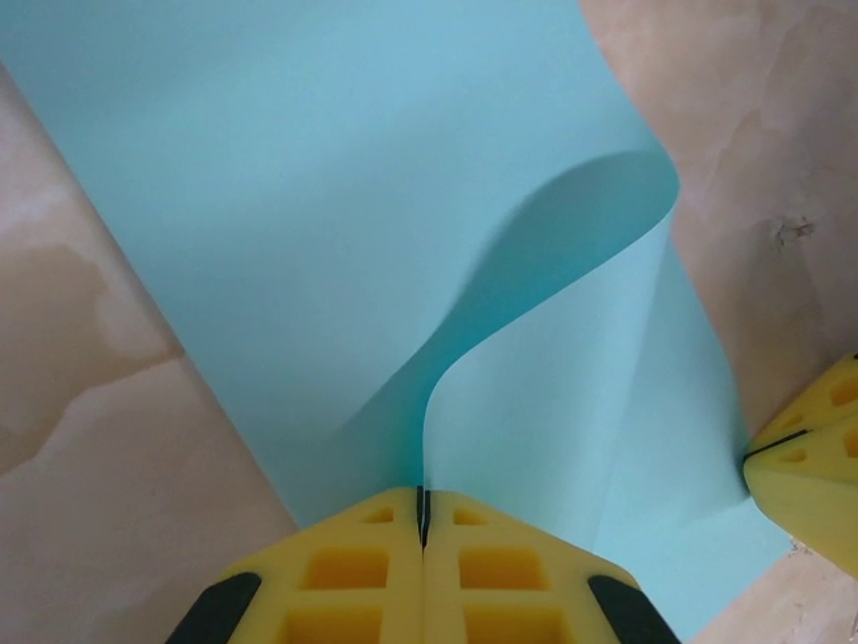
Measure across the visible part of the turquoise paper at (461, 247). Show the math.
True span ≈ 10.2 cm
Opposite edges: (220, 399), (648, 130)
Span in pixels = √((648 - 220)² + (399 - 130)²) = 506 px
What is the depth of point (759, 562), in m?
0.132
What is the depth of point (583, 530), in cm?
11.3
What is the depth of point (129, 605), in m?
0.086
